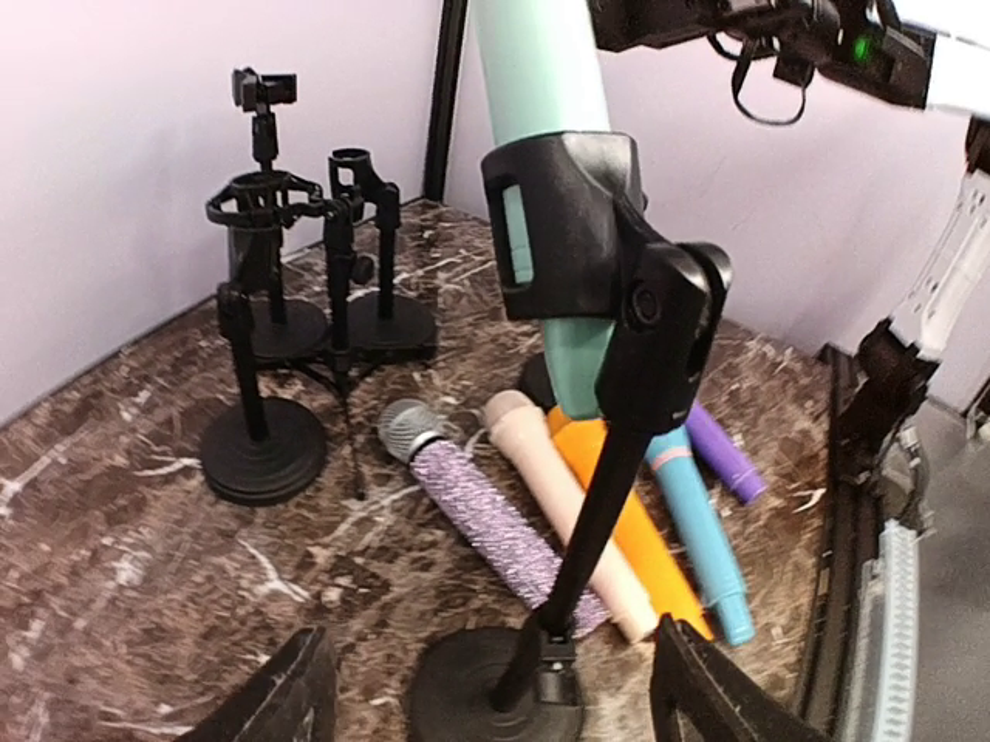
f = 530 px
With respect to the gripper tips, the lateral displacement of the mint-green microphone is 1.3cm right.
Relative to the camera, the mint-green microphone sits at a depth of 11.9cm.
